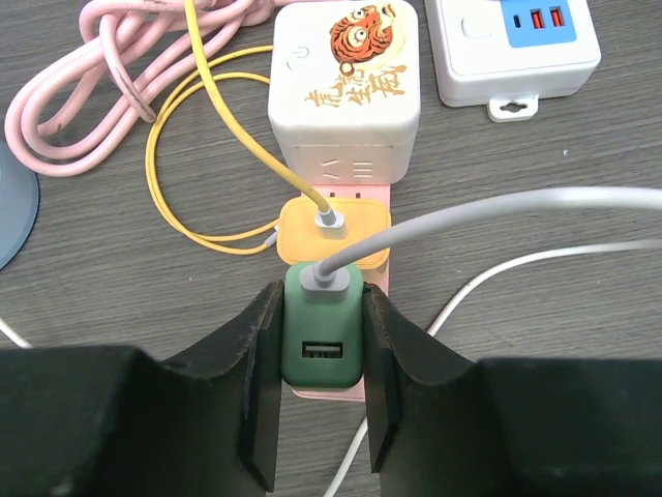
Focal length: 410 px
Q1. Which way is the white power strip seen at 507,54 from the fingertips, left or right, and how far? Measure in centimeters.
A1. Probably 9.2 cm to the right.

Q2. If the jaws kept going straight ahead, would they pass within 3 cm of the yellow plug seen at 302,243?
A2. Yes.

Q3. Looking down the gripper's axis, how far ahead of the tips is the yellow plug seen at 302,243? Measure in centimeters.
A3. Looks like 1.6 cm.

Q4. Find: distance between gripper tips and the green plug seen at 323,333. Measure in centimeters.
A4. Distance is 2.7 cm.

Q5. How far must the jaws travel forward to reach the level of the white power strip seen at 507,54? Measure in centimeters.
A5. Still 12.7 cm.

